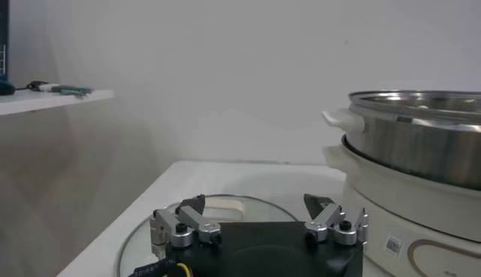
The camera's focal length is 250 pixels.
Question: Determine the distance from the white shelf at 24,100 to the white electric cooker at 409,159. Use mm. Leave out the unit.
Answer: 560

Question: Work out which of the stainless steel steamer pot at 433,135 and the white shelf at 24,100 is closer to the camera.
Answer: stainless steel steamer pot

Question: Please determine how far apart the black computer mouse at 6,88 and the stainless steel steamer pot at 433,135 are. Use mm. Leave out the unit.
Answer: 676

